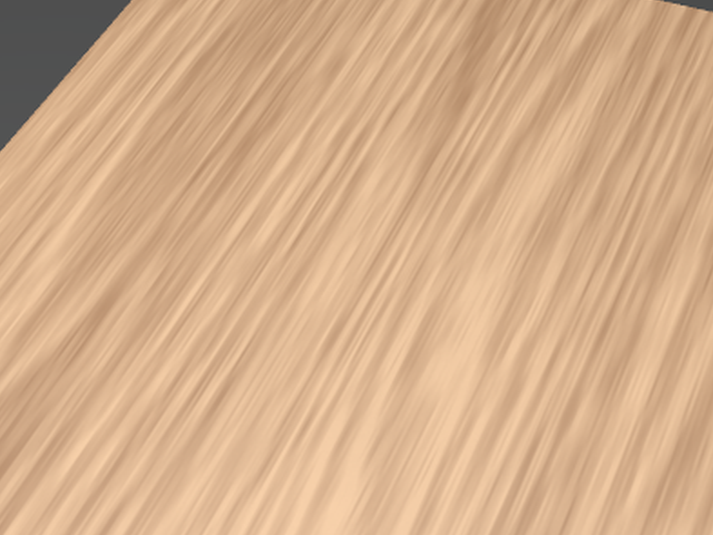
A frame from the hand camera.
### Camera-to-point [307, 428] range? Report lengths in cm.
23.7 cm.

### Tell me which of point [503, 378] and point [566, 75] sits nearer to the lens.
Point [503, 378].

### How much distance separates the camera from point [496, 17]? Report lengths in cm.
30.3 cm.

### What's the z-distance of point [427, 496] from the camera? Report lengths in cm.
22.4 cm.

